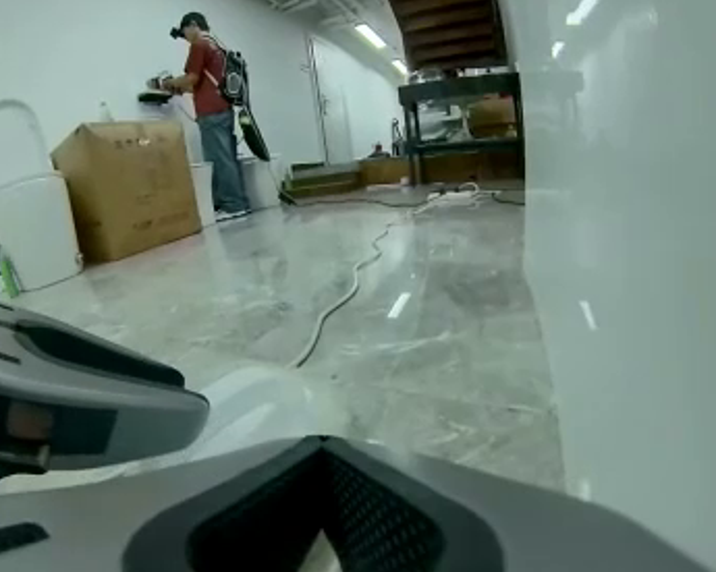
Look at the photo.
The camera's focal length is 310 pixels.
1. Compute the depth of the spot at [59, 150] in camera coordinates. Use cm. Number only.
106.1
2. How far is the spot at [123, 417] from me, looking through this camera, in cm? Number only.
8.4
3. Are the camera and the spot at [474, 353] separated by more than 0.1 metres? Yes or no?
yes
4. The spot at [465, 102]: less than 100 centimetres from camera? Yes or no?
no
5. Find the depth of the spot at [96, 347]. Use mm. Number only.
129
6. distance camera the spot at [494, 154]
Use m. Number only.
2.604
